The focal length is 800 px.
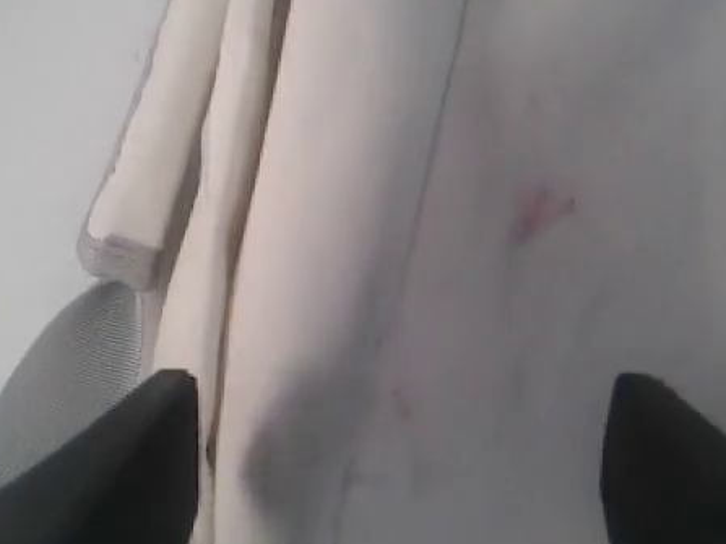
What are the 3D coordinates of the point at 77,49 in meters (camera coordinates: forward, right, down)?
(0.272, -0.097, -0.076)

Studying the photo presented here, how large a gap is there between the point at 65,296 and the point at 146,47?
0.09 meters

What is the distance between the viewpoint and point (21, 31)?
27.1cm

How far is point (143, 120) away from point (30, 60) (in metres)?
0.04

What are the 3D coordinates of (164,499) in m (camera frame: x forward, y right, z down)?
(0.102, -0.024, 0.027)

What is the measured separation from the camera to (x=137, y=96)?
272 mm

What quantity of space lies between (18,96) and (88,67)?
2.4cm

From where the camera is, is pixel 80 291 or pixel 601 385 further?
pixel 80 291

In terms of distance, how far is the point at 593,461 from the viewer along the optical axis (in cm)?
18.0

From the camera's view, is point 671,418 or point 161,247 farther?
point 161,247

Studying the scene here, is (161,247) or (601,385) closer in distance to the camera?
(601,385)

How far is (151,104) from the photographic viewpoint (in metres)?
0.27

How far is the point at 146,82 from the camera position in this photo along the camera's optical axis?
0.27 metres

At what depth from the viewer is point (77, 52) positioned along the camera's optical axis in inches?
10.72

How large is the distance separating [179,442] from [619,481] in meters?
0.06

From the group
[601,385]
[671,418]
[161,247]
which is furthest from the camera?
[161,247]

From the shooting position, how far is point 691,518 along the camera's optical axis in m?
0.09

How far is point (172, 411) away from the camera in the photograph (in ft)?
0.34

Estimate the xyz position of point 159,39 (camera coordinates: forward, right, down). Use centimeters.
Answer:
(27.0, -6.9, -7.9)

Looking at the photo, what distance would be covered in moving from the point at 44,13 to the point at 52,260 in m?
0.09

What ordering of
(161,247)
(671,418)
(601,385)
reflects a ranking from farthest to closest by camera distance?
(161,247), (601,385), (671,418)

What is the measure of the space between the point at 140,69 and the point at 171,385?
0.19 meters

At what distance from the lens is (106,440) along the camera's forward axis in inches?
3.70
